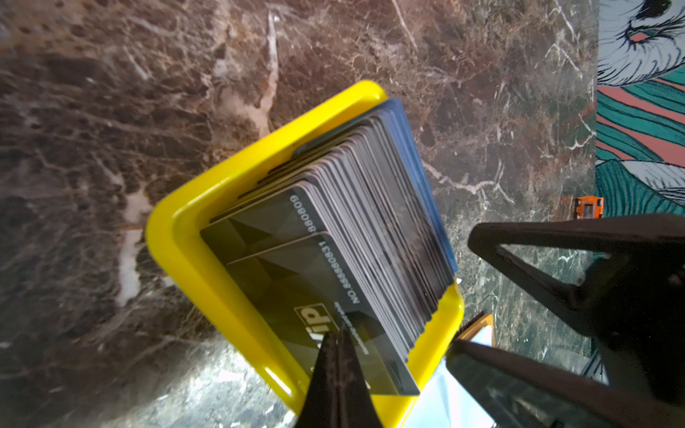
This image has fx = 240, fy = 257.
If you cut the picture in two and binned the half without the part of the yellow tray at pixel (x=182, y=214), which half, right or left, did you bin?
Right.
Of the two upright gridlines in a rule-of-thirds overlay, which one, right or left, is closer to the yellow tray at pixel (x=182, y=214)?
Left.
